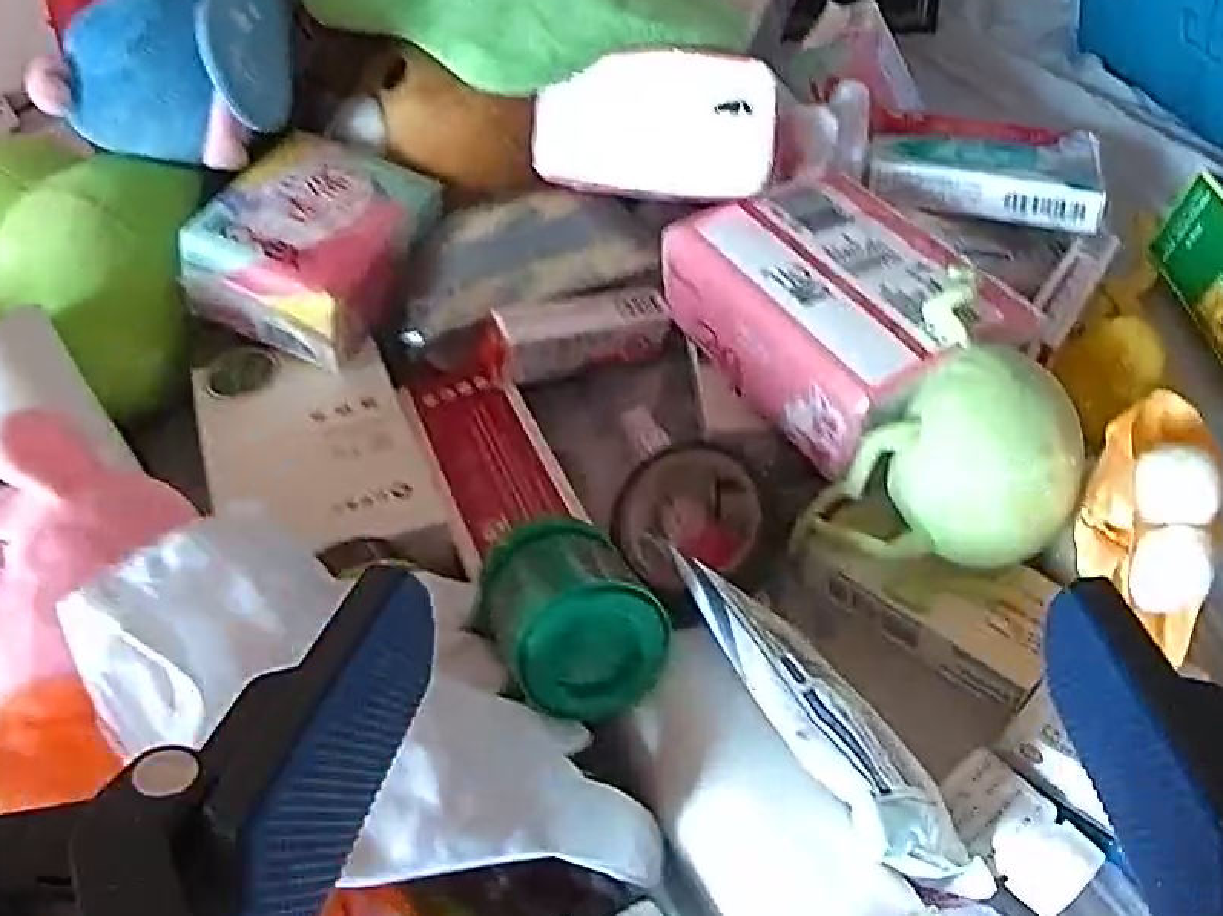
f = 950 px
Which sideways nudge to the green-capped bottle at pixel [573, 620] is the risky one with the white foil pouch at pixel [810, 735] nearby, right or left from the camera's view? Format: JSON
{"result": "right"}
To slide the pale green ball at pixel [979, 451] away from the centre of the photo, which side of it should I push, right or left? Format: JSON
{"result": "left"}
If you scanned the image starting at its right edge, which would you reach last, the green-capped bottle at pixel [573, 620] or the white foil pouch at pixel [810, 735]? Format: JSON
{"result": "the green-capped bottle"}
